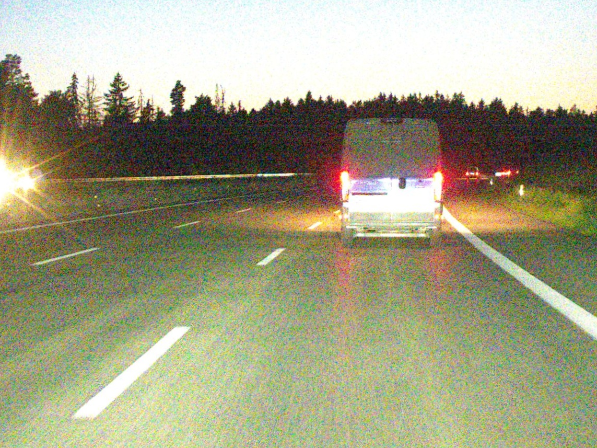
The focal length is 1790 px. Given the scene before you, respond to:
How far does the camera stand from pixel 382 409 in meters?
11.5

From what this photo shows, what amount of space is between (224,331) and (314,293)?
5383 millimetres

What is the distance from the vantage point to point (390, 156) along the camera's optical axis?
33522 millimetres

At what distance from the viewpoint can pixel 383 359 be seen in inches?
563

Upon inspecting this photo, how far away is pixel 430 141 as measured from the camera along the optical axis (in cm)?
3349

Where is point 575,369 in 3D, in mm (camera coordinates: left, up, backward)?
(-2150, -1122, -13846)

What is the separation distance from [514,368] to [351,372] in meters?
1.27

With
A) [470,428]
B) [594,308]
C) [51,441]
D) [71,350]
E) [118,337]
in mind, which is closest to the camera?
[51,441]

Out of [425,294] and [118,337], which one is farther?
[425,294]

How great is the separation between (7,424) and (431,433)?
256 cm

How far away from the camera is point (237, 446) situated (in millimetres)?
9949

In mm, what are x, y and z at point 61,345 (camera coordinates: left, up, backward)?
(2029, -1028, -15394)

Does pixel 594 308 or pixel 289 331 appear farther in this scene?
pixel 594 308

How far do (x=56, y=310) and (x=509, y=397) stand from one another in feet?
26.1

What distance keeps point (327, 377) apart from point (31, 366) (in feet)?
7.70

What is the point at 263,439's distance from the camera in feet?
33.5

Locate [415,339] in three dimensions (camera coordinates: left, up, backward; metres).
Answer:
(-1.05, -1.03, -16.08)

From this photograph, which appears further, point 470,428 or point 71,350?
point 71,350

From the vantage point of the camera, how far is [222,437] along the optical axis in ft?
33.5

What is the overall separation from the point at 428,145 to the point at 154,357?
19.6 m

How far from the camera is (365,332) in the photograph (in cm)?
1682

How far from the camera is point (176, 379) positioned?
13005mm

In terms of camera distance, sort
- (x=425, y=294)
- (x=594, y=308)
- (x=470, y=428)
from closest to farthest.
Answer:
(x=470, y=428)
(x=594, y=308)
(x=425, y=294)
